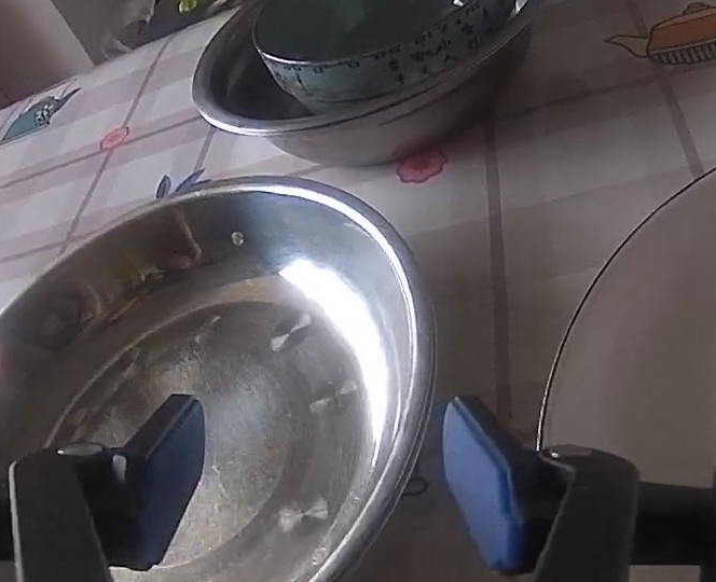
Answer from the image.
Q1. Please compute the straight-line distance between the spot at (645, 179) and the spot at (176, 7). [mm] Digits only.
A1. 566

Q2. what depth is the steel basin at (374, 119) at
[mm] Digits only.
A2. 288

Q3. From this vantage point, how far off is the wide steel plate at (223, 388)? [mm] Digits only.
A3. 274

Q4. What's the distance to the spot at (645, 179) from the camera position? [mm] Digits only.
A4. 265

